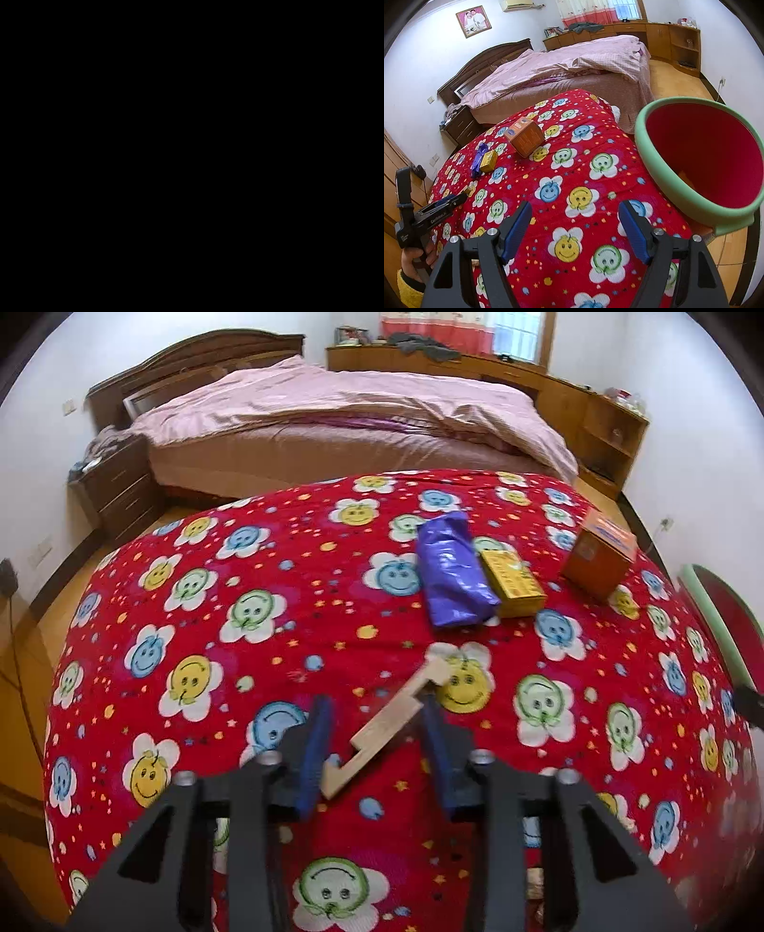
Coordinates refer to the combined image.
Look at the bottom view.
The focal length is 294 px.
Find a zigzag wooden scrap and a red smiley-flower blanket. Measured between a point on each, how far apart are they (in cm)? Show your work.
Zigzag wooden scrap: at (389, 727), depth ≈ 10.8 cm
Red smiley-flower blanket: at (267, 608), depth ≈ 15.6 cm
Offset across the image ≈ 8.2 cm
Depth offset = 15.6 - 10.8 = 4.8 cm
Straight-line distance = √(offset across the image² + depth offset²) = √(8.2² + 4.8²) = 9.5 cm
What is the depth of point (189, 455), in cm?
92.7
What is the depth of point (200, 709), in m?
0.119
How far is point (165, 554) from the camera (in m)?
0.189
